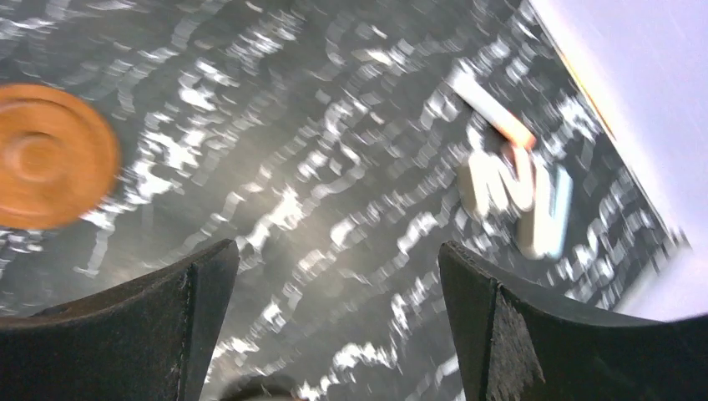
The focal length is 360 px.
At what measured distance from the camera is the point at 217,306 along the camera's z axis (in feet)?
0.422

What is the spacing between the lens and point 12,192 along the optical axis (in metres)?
0.269

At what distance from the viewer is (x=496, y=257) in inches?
16.64

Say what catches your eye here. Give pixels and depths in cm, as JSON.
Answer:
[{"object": "orange coaster", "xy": [50, 154], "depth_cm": 27.8}]

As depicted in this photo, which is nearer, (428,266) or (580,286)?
(428,266)

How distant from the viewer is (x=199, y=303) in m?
0.113

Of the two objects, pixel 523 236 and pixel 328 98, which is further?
pixel 523 236

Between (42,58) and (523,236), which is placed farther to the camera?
(523,236)

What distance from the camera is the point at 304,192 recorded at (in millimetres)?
349

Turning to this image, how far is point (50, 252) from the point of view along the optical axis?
11.12 inches

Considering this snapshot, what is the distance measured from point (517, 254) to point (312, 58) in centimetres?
32.1

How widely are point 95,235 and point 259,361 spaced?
177mm

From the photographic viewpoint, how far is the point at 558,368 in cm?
6.4

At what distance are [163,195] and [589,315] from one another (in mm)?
320

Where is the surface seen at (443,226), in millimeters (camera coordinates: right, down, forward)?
(98, 25, 400)

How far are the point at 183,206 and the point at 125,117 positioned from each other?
8.7 cm

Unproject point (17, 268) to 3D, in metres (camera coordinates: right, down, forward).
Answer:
(-0.260, 0.049, 0.276)

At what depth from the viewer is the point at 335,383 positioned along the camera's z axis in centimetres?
35.7
